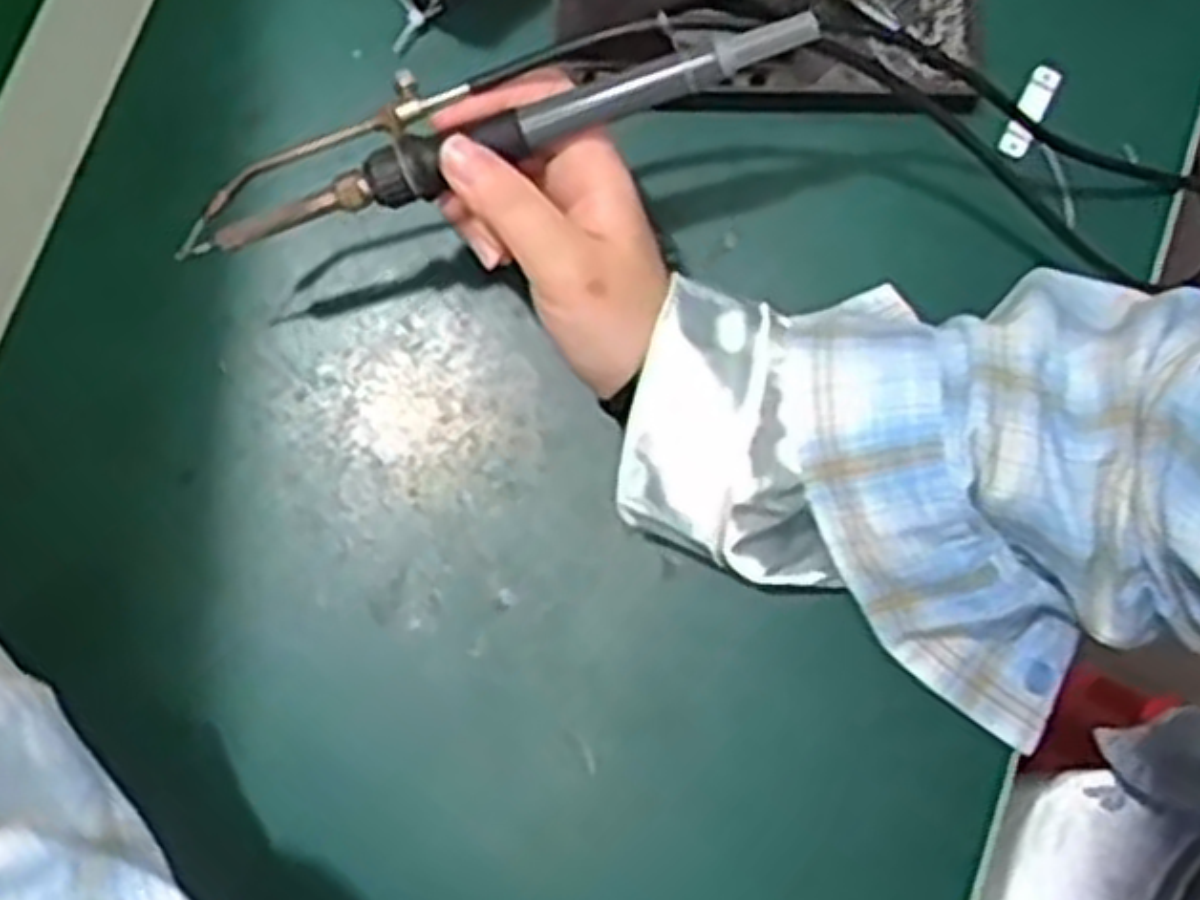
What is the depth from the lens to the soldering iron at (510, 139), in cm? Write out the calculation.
Edge pixels: (181, 257), (810, 10)
Real size across the line of sight ~ 21.7 cm
Apparent size = sqrt((810 - 181)**2 + (257 - 10)**2) = 676 px
Focal length ~ 1350 px
Distance = focal length * real size / apparent size = 1350 * 21.7 / 676 = 43.3 cm
